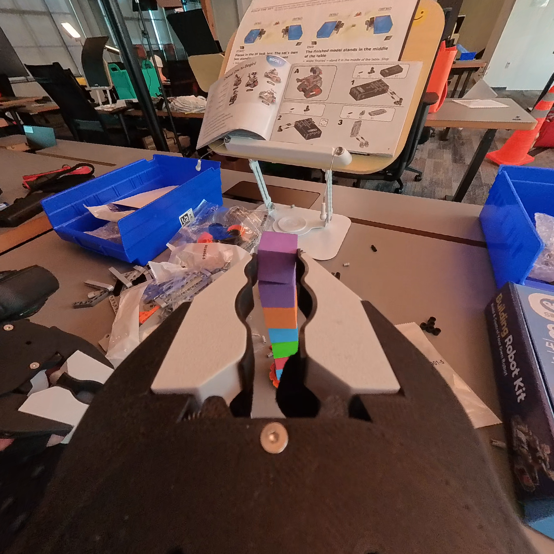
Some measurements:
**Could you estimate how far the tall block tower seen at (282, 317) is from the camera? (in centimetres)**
about 18.3 centimetres

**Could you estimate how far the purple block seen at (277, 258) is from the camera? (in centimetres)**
about 14.5 centimetres

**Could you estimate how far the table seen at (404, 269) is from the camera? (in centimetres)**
about 39.8 centimetres

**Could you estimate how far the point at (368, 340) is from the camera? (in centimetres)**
about 7.7 centimetres

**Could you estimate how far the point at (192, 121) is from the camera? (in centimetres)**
about 216.5 centimetres

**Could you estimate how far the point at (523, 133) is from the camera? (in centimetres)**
about 223.3 centimetres

